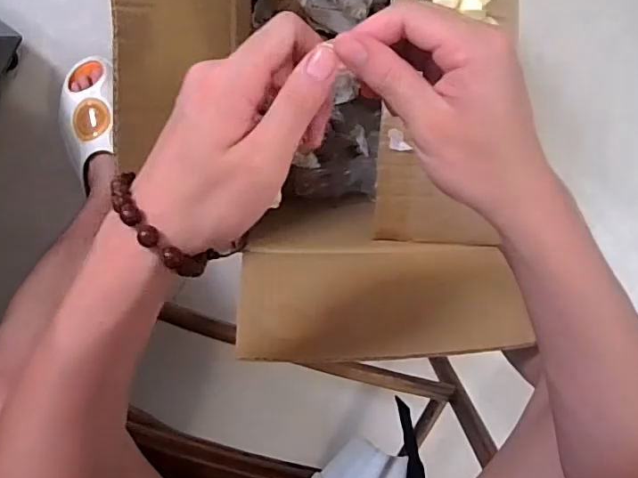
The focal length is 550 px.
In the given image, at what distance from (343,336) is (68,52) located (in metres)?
0.614

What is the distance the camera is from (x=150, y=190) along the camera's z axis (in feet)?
0.850

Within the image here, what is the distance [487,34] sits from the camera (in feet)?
0.766

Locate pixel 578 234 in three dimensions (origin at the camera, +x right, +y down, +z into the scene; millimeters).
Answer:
(136, 2, 266)

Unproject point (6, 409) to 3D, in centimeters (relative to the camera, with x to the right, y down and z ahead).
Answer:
(-17.2, 10.4, 26.4)

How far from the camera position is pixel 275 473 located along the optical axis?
48.4 cm

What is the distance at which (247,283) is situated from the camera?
487 mm

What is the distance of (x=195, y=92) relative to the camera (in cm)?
25.3

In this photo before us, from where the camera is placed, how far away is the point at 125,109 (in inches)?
14.83

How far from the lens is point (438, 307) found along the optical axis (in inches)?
19.04

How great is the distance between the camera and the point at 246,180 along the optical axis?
24.6 centimetres

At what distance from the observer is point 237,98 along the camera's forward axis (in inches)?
9.61

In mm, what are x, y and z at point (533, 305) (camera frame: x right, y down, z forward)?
(122, 42, 297)
